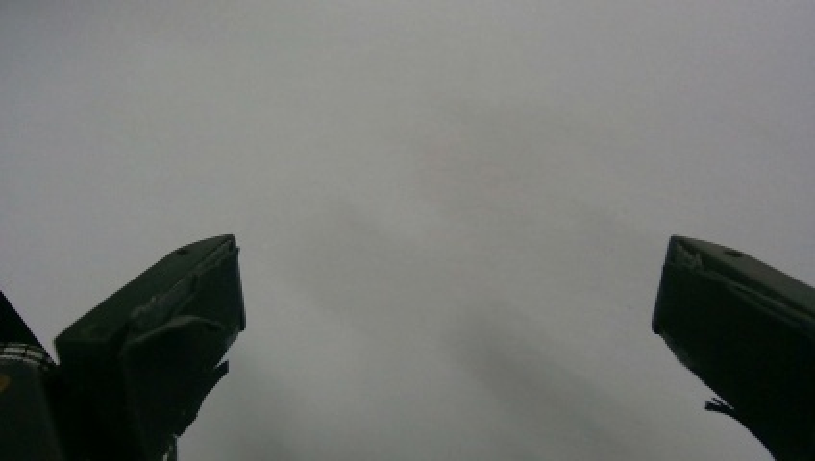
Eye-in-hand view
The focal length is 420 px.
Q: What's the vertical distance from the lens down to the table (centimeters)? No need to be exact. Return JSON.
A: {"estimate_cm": 16}
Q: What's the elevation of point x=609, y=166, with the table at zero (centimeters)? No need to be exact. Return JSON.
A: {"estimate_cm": 0}
